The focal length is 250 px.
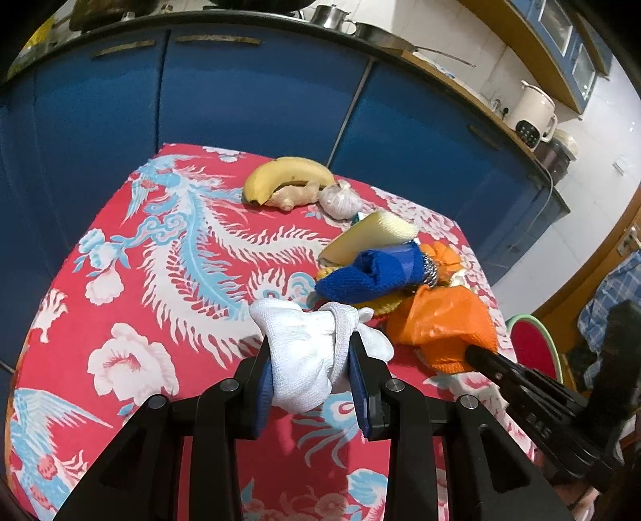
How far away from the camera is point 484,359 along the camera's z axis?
0.486ft

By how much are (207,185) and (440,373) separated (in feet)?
1.113

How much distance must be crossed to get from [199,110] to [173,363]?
445 millimetres

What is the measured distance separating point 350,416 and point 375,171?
53.2 cm

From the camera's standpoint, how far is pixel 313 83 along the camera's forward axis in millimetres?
362

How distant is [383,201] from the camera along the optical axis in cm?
38.6

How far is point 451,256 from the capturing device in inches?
10.52

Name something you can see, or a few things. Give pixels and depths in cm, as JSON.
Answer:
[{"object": "yellow sponge", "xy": [373, 237], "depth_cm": 19.3}, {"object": "blue cloth", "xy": [373, 277], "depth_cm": 16.4}, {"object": "banana", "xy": [289, 172], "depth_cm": 30.3}, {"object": "crumpled white cloth", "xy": [309, 349], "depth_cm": 9.8}, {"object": "red flowered tablecloth", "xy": [132, 281], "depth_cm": 16.9}]

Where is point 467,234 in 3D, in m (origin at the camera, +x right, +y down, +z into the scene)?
(0.566, -0.148, 0.784)

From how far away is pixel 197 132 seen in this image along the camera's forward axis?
39.1cm

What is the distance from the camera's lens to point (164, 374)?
0.136m

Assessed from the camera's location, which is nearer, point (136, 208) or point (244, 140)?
point (136, 208)

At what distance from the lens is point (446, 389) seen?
0.194m

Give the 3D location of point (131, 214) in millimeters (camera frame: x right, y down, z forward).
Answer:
(-201, -65, 211)

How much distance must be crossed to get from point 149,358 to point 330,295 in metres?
0.144

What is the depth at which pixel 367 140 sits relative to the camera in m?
0.476

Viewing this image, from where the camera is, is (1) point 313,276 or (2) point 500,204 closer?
(1) point 313,276

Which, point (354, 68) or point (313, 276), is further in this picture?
point (354, 68)
